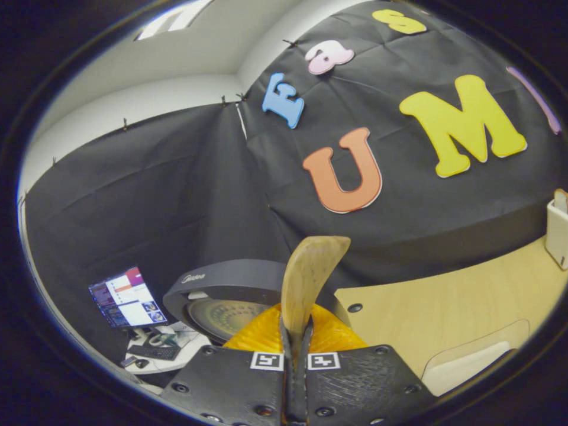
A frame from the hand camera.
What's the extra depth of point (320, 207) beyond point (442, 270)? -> 0.337 m.
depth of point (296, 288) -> 0.094 m.
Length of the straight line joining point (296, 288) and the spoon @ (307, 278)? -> 0.008 m.
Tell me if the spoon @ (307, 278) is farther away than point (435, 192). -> Nope.
